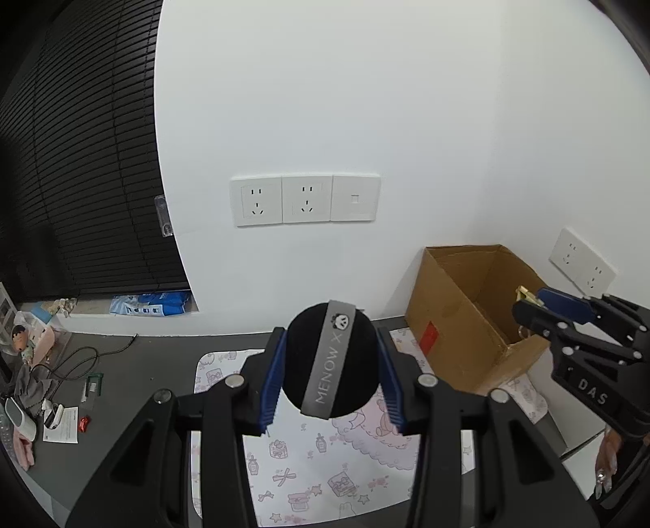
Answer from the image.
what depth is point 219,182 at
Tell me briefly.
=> Somewhere near 14.1 inches.
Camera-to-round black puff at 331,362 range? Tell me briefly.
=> 4.0 inches from the camera.
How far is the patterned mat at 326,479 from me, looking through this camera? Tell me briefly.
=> That's 12.2 inches.
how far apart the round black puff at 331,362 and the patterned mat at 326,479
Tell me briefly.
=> ~15.0 inches
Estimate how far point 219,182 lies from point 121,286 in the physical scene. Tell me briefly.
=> I get 15.9 inches.
